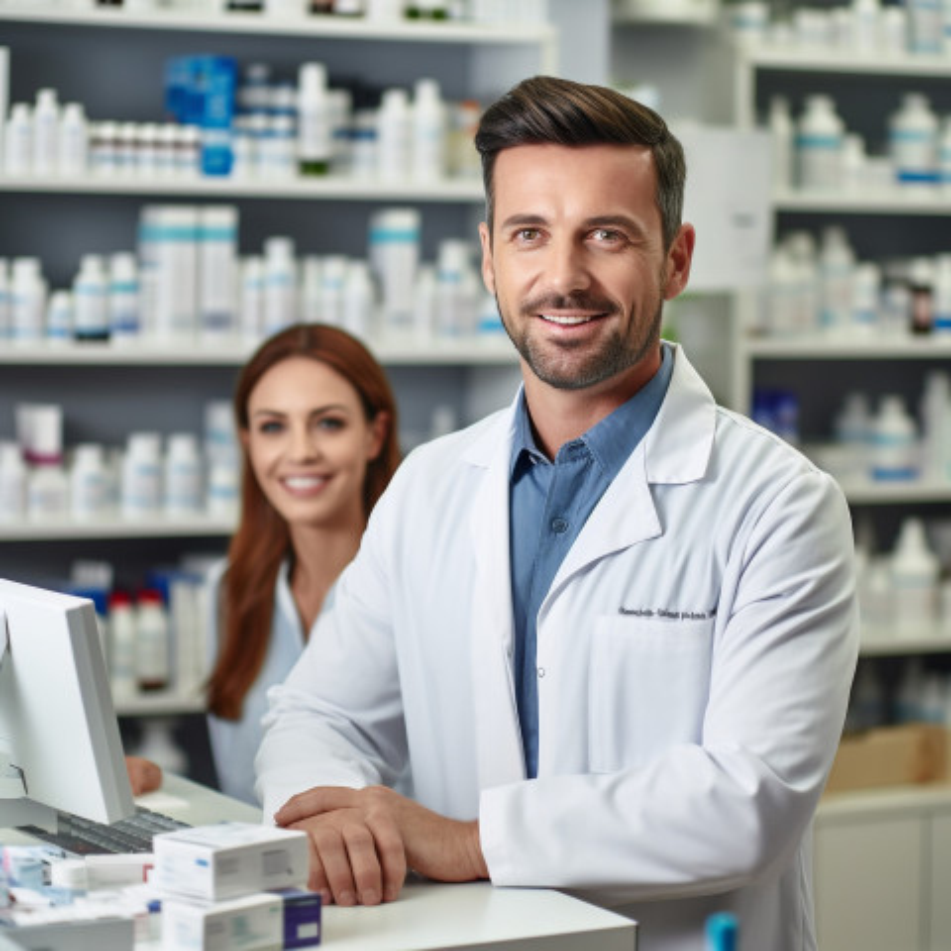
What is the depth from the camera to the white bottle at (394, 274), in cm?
397.2
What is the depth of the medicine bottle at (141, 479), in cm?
382.4
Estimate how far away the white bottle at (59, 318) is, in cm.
376.4
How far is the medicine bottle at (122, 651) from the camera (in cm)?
379.7
